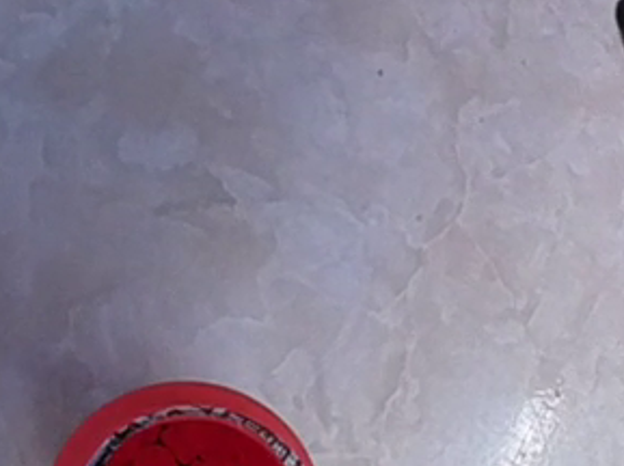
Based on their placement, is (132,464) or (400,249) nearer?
(132,464)

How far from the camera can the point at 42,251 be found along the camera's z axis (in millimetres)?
224

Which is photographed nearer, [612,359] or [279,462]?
[279,462]

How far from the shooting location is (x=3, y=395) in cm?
21.0

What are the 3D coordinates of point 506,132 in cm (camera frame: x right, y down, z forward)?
(7.2, -3.5, 27.5)

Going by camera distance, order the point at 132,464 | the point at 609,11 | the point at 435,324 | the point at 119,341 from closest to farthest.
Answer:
the point at 132,464 → the point at 119,341 → the point at 435,324 → the point at 609,11

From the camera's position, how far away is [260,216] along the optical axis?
24.4 cm

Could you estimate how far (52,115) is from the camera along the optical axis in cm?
23.6

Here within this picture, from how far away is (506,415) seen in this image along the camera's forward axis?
24.6cm

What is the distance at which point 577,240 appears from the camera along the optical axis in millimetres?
270

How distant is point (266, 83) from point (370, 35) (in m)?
0.045

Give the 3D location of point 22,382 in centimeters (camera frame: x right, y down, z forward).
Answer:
(-8.4, 4.6, 21.2)

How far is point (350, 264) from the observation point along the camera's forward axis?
0.247 m

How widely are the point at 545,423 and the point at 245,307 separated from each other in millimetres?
110

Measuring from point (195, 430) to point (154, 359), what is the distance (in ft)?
0.349

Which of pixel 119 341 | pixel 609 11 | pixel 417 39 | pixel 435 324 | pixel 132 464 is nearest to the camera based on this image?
pixel 132 464

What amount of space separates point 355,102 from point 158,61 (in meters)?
0.069

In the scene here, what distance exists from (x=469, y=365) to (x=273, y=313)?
6.8cm

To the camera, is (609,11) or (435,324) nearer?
(435,324)

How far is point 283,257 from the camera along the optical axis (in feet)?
0.794

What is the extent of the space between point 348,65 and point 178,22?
6.2cm

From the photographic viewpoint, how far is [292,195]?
248mm

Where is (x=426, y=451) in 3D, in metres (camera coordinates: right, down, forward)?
(0.037, 0.070, 0.236)
